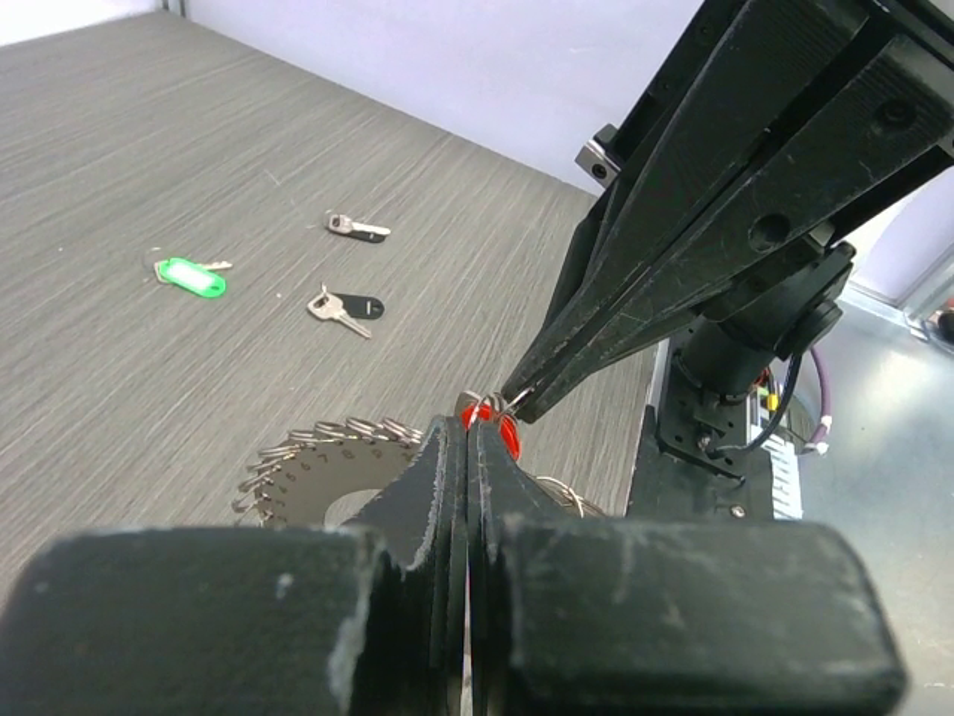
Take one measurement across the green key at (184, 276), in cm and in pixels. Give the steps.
Real span ~ 4.7 cm
Opposite edges: (156, 274), (225, 280)
Span in the image = sqrt((225 - 156)**2 + (280 - 274)**2) = 69 px
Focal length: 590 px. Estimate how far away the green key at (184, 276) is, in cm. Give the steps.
Distance from the camera = focal length * real span / span in the image = 590 * 4.7 / 69 = 40.2 cm
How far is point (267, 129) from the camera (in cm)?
59.8
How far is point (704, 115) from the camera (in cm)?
13.8
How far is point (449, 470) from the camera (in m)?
0.106
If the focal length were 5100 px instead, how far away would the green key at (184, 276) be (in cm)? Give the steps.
Distance from the camera = focal length * real span / span in the image = 5100 * 4.7 / 69 = 347.4 cm
